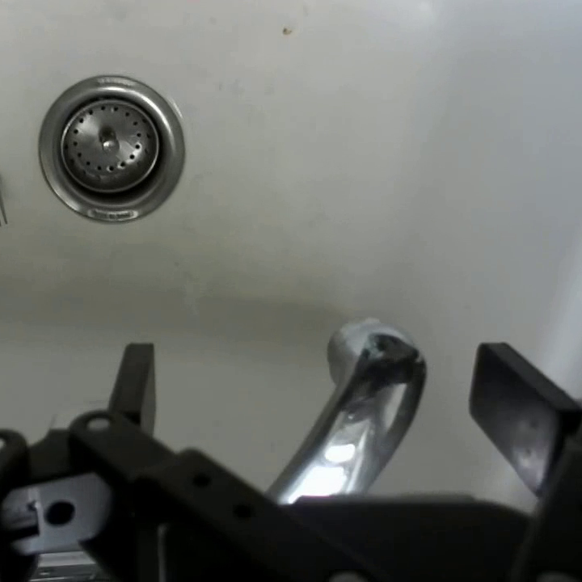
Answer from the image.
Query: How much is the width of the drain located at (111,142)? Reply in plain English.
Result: That'd be about 116 mm.
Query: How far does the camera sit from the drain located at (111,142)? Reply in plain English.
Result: 488 mm.
